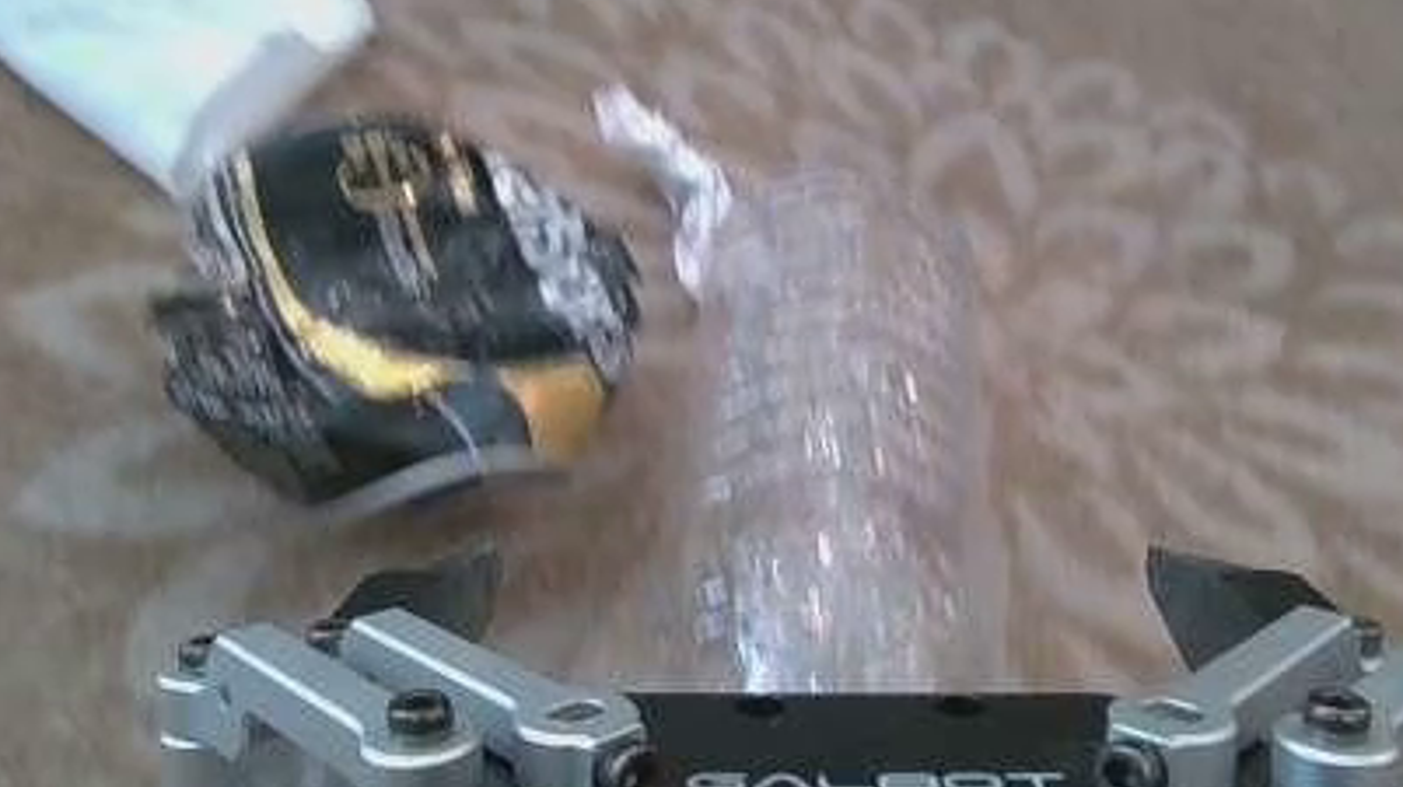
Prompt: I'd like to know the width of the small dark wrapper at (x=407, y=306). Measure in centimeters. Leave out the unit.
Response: 9.3

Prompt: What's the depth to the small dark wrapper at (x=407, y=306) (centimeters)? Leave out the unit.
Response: 26.8

